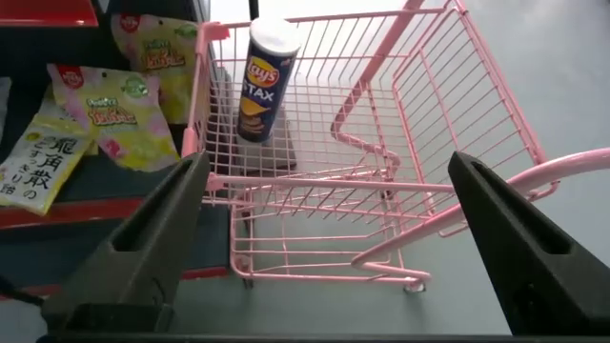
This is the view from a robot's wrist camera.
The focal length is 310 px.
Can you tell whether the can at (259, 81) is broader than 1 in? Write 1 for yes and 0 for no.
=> 1
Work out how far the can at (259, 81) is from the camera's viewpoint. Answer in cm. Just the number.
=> 43.2
